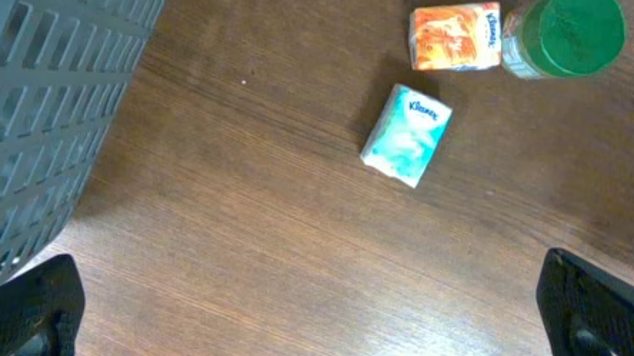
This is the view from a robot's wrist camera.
Whether the crinkled packet @ column 406, row 135 is to the gripper's right. Answer yes or no.
Yes.
Could you estimate how far the crinkled packet @ column 406, row 135 is from the camera?
About 0.390 m from the camera.
